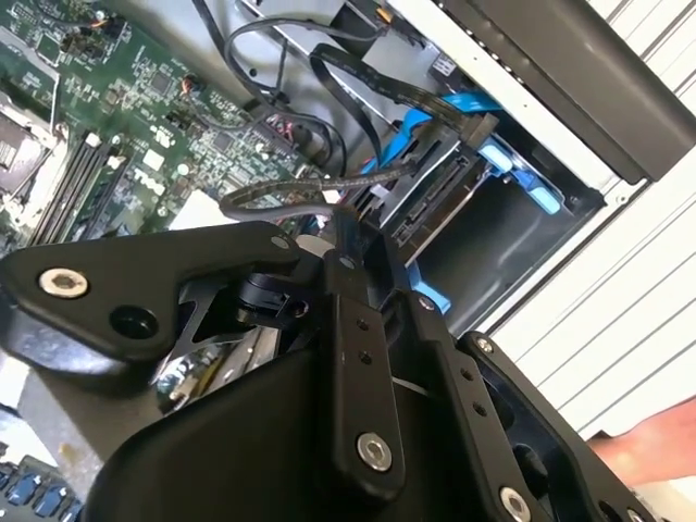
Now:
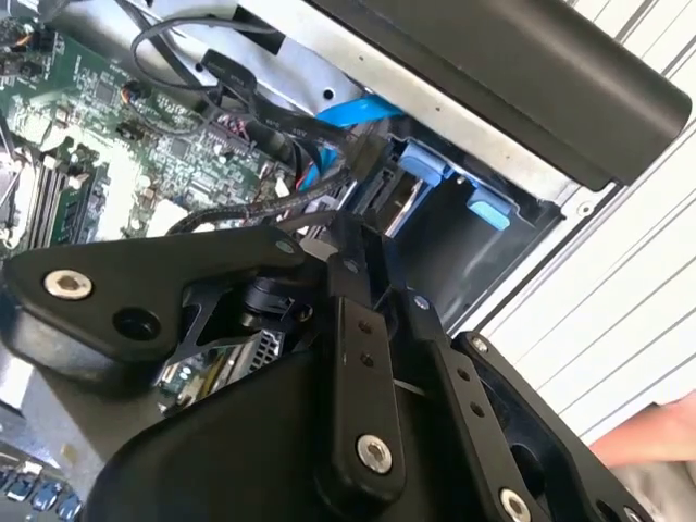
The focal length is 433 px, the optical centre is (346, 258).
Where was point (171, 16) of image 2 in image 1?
[275, 16]
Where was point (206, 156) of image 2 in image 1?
[246, 152]
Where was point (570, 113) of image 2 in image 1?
[621, 120]
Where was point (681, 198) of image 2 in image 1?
[648, 233]
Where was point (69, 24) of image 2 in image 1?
[139, 17]
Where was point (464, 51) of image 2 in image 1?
[553, 63]
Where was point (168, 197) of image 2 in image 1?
[200, 188]
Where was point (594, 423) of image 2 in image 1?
hidden
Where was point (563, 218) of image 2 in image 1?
[605, 204]
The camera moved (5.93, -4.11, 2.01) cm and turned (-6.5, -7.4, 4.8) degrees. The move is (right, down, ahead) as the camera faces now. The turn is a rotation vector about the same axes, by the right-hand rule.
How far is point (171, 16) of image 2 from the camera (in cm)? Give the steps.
In image 1: (275, 16)
Lens distortion: small
Corrected for the turn = (275, 16) rotated by (6.5, 7.4, -4.8) degrees = (305, -43)
Parallax in x = 305 − 171 = 134 px
Pixels from centre = 305 − 346 = -41 px
Depth = (focal length × move right − pixels from centre × move ahead) / parallax = (433 × 5.93 − (-41) × 2.01) / 134 = (2567.69 − (-82.41)) / 134 = 2650.1 / 134 = 19.8 cm
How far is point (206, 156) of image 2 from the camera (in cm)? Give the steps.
In image 1: (246, 152)
Lens distortion: small
Corrected for the turn = (246, 152) rotated by (6.5, 7.4, -4.8) degrees = (291, 108)
Parallax in x = 291 − 206 = 85 px
Pixels from centre = 291 − 346 = -55 px
Depth = (focal length × move right − pixels from centre × move ahead) / parallax = (433 × 5.93 − (-55) × 2.01) / 85 = (2567.69 − (-110.55)) / 85 = 2678.24 / 85 = 31.5 cm
